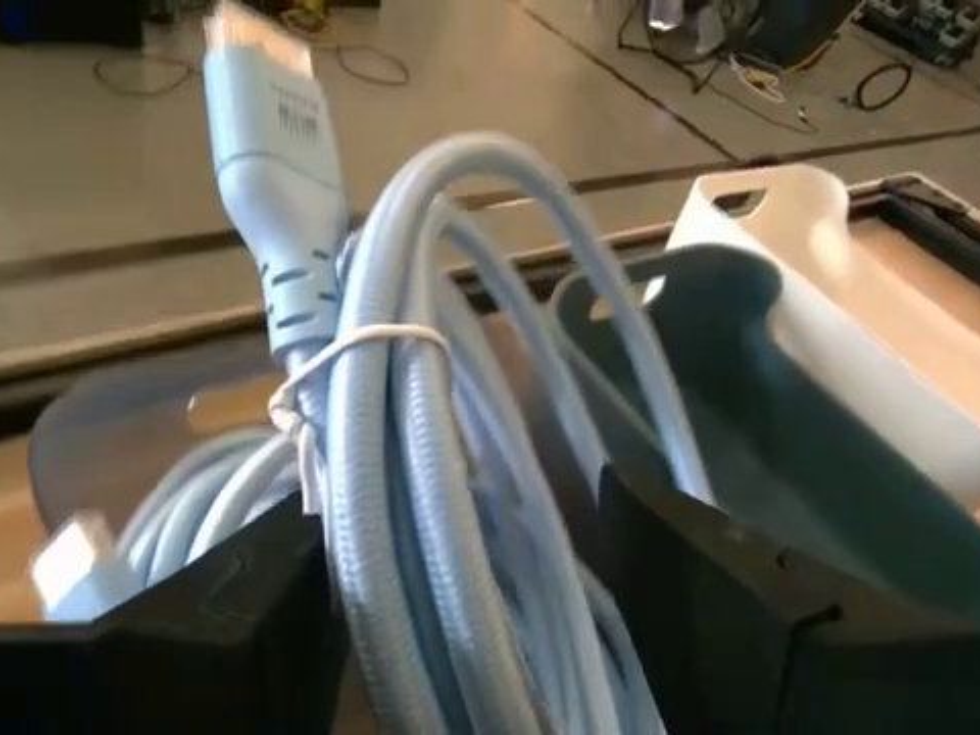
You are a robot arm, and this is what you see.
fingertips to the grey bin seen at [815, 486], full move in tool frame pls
Right 0.169 metres / down 0.097 metres / forward 0.170 metres.
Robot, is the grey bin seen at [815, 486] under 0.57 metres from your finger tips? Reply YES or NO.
YES.
